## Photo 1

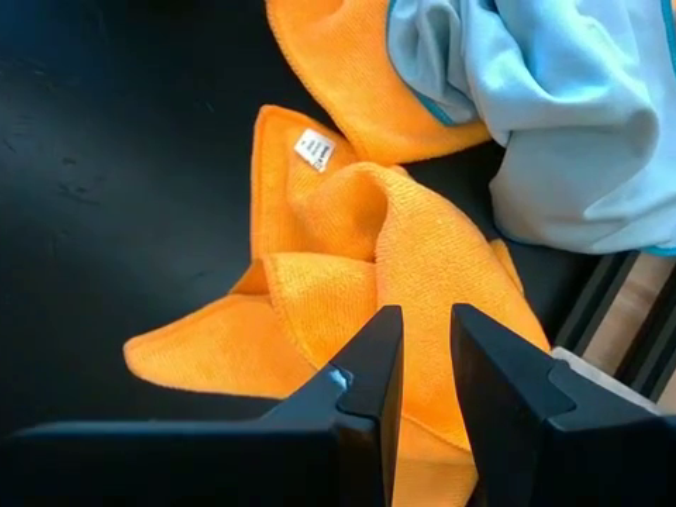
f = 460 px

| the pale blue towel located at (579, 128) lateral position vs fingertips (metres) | right by 0.072 |
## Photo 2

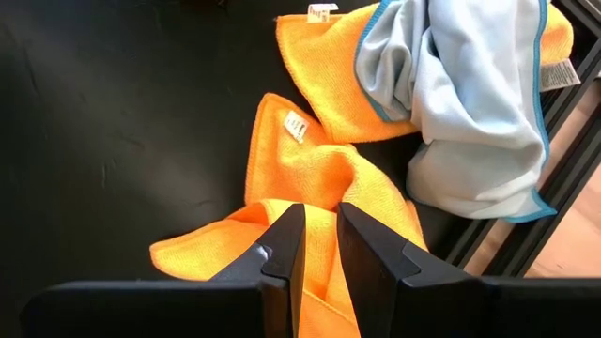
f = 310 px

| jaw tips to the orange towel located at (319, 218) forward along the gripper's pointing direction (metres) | 0.101 |
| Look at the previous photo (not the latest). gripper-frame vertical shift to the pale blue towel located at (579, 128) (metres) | up by 0.036 |
